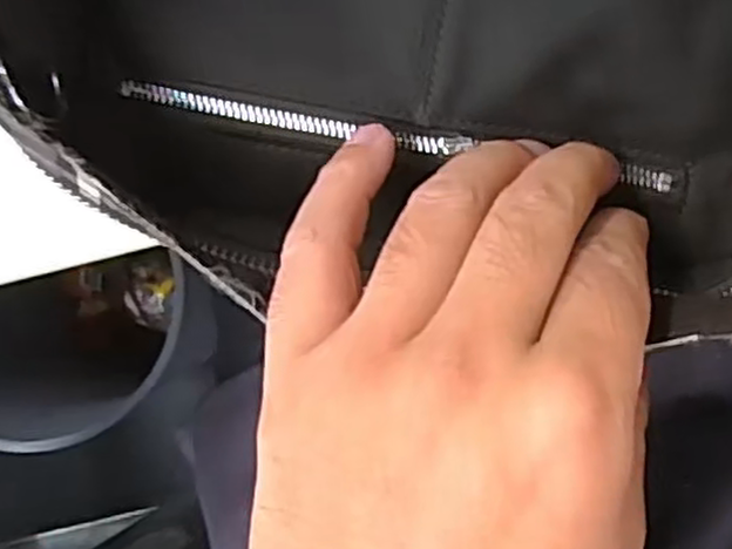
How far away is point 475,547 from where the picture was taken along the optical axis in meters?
0.15

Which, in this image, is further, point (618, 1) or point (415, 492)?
point (618, 1)

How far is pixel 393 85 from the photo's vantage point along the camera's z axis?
22.3cm

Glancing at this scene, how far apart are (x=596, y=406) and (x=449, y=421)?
0.03 meters

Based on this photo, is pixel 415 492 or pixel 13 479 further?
pixel 13 479

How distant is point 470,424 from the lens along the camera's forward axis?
5.89 inches

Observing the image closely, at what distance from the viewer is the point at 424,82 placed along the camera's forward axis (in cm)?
22.2

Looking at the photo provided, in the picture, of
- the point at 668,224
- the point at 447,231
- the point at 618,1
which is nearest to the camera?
the point at 447,231

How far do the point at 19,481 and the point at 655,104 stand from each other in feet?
3.57

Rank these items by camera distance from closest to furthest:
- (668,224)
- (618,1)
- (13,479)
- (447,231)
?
(447,231) < (618,1) < (668,224) < (13,479)

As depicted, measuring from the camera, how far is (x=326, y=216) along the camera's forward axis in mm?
190

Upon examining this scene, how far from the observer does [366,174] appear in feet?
0.65

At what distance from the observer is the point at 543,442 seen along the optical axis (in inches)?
5.73

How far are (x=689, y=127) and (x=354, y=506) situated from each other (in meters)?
0.14

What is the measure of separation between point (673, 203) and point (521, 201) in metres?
0.07

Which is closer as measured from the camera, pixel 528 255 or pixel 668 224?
pixel 528 255

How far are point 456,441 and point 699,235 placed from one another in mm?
120

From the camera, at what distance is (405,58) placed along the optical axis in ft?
0.73

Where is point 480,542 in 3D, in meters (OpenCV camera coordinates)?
(0.021, 0.046, 0.148)

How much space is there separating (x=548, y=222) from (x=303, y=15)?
3.73 inches

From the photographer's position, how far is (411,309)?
0.555ft

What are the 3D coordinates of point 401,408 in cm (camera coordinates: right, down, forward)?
(0.8, 2.4, 15.7)

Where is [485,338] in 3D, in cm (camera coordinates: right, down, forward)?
(2.3, 1.2, 15.6)
